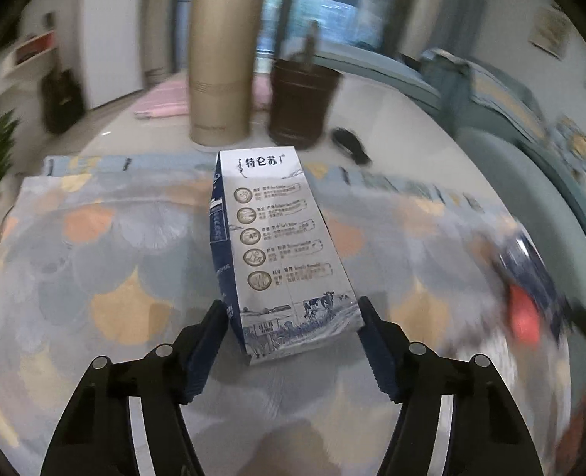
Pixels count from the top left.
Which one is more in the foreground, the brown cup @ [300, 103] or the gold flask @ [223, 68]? The gold flask.
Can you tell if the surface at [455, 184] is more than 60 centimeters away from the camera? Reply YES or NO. NO
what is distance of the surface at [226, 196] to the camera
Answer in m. 0.132 meters.
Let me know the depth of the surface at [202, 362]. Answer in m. Roughly 0.075 meters from the viewpoint.
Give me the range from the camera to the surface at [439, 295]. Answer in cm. The camera is 15.7 centimeters from the surface at [439, 295].
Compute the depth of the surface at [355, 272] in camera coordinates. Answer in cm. Estimated at 15.8 centimeters.
